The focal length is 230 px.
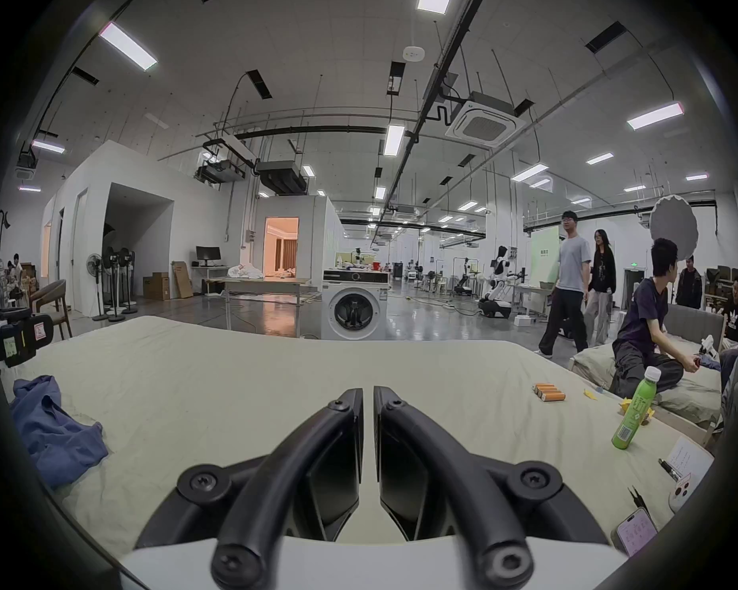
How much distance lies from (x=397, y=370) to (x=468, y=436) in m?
0.336

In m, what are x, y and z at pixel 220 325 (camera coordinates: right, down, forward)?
(-2.114, 0.439, 2.750)

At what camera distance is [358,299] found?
2.108m

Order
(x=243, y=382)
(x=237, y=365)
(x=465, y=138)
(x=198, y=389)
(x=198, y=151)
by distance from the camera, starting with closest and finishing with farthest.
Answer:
1. (x=198, y=389)
2. (x=243, y=382)
3. (x=237, y=365)
4. (x=465, y=138)
5. (x=198, y=151)

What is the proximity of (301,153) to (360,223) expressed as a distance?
3.449 meters

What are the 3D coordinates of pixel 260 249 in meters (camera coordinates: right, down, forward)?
(-3.495, -1.458, 6.635)

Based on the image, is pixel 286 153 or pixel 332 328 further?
pixel 286 153

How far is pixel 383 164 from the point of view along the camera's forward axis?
7601mm

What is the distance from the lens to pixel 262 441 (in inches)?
12.58

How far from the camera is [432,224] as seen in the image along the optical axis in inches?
316.95

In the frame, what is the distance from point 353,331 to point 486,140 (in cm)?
383.6

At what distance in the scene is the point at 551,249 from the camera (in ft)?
12.694

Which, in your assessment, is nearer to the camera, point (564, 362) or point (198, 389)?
point (198, 389)

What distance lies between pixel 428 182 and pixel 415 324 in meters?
6.788

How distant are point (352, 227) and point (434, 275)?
11.062 ft

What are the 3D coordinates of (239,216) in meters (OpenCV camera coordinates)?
(-3.874, -2.318, 5.768)

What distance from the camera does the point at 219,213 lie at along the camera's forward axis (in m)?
5.571

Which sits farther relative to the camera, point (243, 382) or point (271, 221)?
point (271, 221)

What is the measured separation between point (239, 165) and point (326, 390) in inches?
289.19

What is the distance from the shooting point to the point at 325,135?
5.978 m

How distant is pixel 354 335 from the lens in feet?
6.730

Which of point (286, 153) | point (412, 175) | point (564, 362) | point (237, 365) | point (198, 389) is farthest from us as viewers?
point (412, 175)

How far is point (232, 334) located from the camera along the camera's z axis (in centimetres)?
86.8
